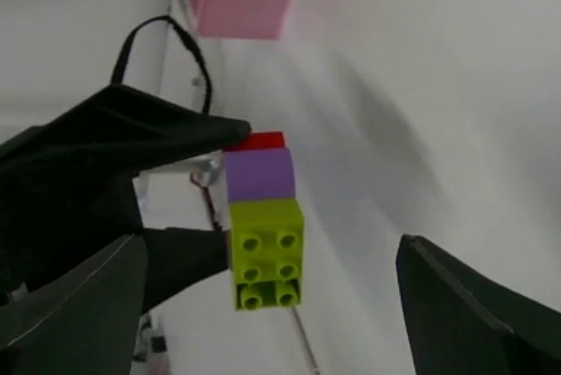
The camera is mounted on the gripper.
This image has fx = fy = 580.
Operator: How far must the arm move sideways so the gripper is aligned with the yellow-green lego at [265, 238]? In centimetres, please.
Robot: 0.3 centimeters left
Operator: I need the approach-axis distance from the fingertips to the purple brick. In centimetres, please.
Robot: around 8.6 centimeters
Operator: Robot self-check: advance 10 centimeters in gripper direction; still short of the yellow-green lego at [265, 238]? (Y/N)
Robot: N
